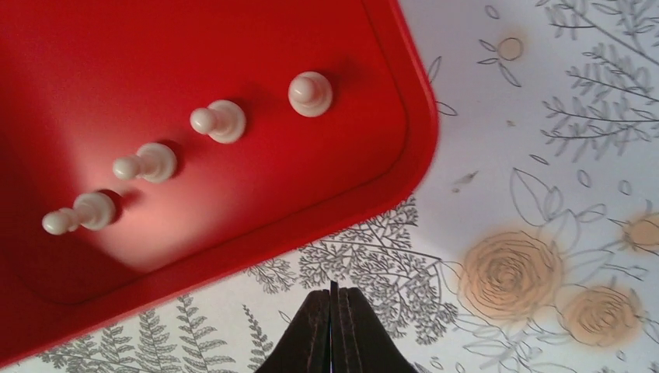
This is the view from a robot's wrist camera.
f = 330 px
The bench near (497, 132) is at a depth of 13 centimetres.
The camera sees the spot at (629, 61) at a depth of 12 centimetres.
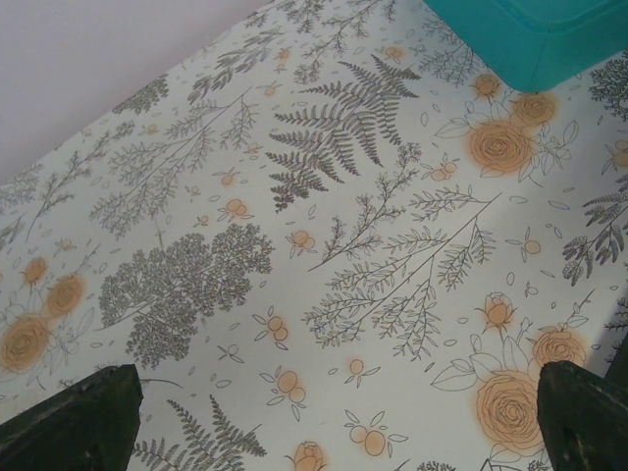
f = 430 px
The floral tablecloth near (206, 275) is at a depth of 30 centimetres.
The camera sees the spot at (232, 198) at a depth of 32 centimetres.
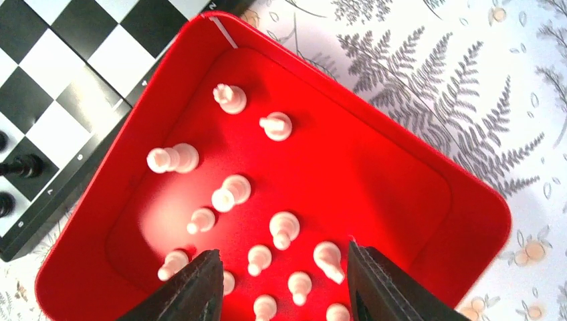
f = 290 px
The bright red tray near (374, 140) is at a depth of 19 centimetres.
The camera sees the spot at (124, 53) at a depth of 18 centimetres.
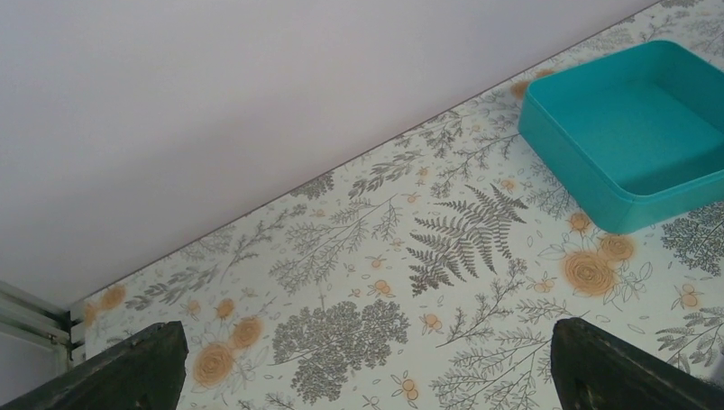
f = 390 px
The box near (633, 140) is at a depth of 44 centimetres.
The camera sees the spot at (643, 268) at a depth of 36 centimetres.
